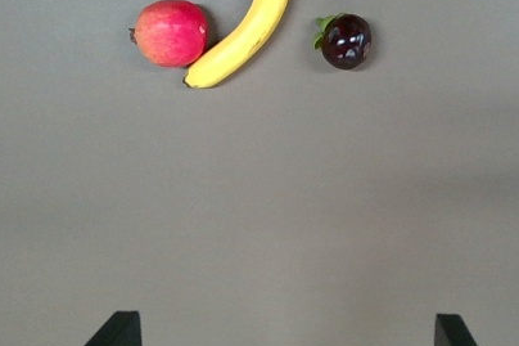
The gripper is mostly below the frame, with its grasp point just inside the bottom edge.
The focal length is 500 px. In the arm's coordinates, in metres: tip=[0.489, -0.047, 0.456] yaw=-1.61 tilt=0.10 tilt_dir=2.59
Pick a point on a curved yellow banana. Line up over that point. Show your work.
Curved yellow banana: at (230, 54)
Spot straight below the gripper: (329, 135)
Gap right in the picture ≈ -0.109 m
Gap up in the picture ≈ 0.100 m
Picture right, in the arm's axes = (cos(yaw), sin(yaw)) = (cos(-1.61), sin(-1.61)) = (-0.039, -0.999)
Picture up, in the arm's axes = (-sin(yaw), cos(yaw)) = (0.999, -0.039)
Move = gap right * picture right + gap up * picture up = -0.109 * (-0.039, -0.999) + 0.100 * (0.999, -0.039) = (0.104, 0.105) m
Goal = tip + move = (0.489, -0.047) + (0.104, 0.105) = (0.593, 0.058) m
Distance to move = sqrt(0.104^2 + 0.105^2) = 0.148 m
Lined up already (within 0.02 m)? 0.148 >= 0.02, so no
